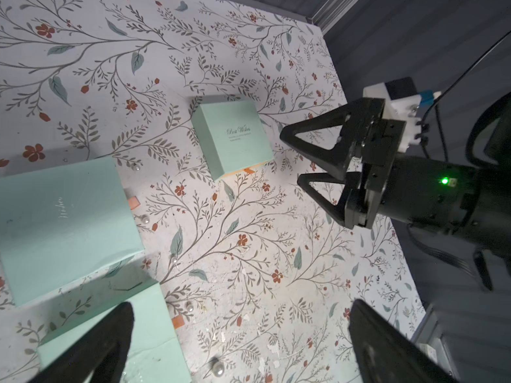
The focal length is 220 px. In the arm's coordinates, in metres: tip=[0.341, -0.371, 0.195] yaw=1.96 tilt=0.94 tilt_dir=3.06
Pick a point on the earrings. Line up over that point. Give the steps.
Earrings: pixel (145, 218)
Where the gripper would land: (162, 289)
Error right in the picture ~ -0.018 m
Error up in the picture ~ 0.067 m
Picture right, in the arm's axes = (cos(yaw), sin(yaw)) = (cos(1.96), sin(1.96)) = (-0.379, 0.925)
Picture up, in the arm's axes = (-sin(yaw), cos(yaw)) = (-0.925, -0.379)
Move = error right * picture right + error up * picture up = -0.018 * (-0.379, 0.925) + 0.067 * (-0.925, -0.379) = (-0.055, -0.042) m
Target = tip + move = (0.341, -0.371) + (-0.055, -0.042) = (0.286, -0.413) m
Length of the move = sqrt((-0.055)**2 + (-0.042)**2) = 0.069 m
Lined up before the move (within 0.02 m)? 0.069 >= 0.02, so no
